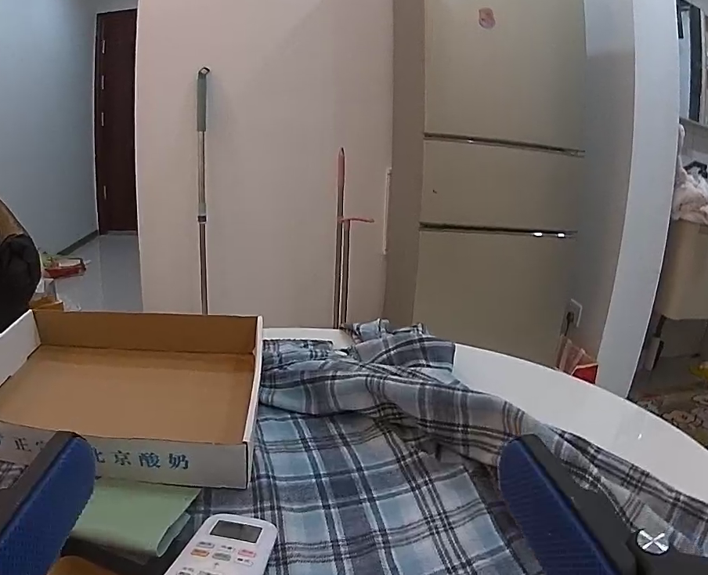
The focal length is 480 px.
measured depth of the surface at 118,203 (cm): 402
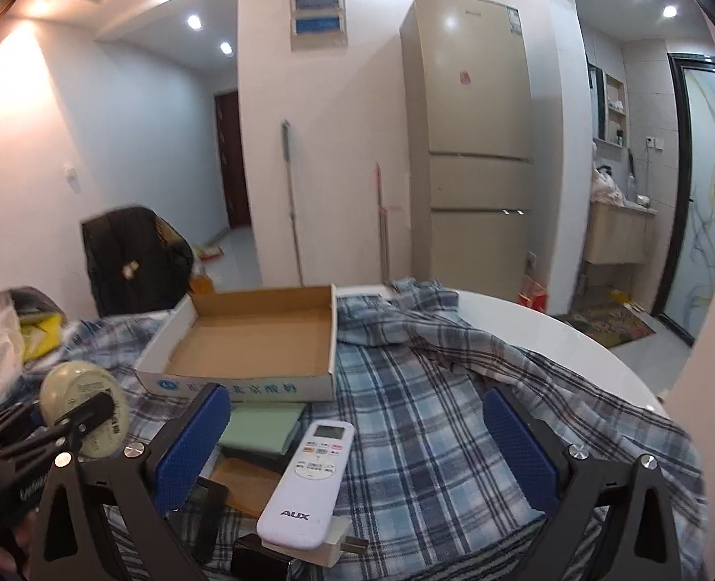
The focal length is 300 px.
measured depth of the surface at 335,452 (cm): 20
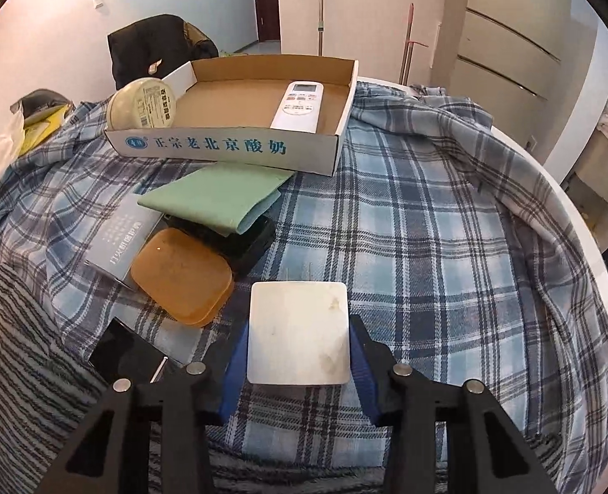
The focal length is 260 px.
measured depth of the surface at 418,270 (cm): 15
